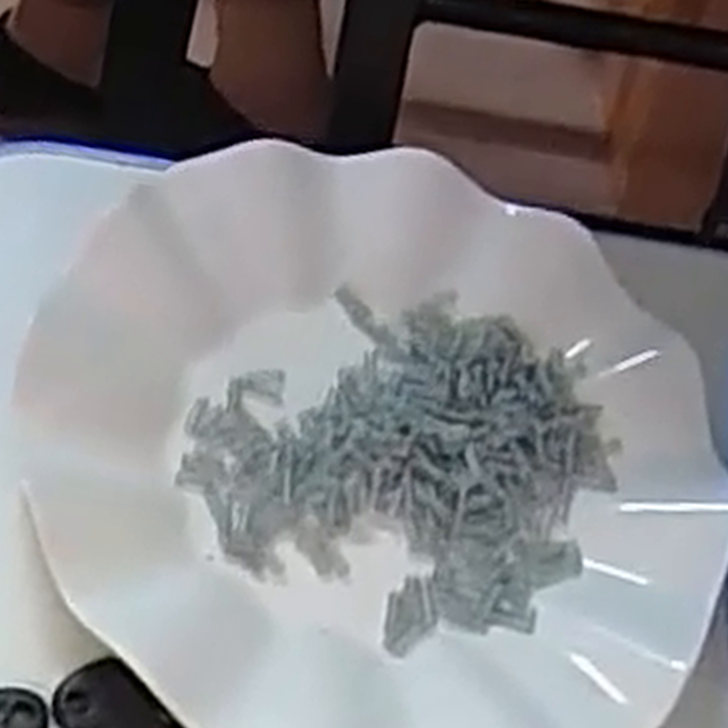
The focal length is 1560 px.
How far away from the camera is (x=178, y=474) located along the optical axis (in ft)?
1.354

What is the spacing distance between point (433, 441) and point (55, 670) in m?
0.118

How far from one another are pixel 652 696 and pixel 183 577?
116 millimetres

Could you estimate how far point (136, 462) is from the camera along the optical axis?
0.410 meters

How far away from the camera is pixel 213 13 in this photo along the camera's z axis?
3.516 feet

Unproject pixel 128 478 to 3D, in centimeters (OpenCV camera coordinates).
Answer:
(-6.1, 3.0, 40.7)

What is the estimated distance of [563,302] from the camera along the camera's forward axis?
0.456 metres

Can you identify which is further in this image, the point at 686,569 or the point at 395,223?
the point at 395,223

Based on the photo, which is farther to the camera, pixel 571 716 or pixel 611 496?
pixel 611 496

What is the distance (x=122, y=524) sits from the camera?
0.399 m

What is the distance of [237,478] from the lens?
0.413 meters

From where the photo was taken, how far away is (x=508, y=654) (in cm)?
40.3

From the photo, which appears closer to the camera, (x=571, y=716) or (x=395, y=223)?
(x=571, y=716)

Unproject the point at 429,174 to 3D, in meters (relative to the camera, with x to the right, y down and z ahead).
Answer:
(0.020, -0.056, 0.464)

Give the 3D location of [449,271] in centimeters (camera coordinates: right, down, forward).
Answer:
(2.5, -2.7, 45.9)

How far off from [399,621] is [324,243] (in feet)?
0.368

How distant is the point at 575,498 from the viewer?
16.98 inches

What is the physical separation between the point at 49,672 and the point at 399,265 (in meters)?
0.157

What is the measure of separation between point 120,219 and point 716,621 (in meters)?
0.190

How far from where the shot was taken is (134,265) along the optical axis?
434mm

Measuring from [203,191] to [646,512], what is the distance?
150 millimetres
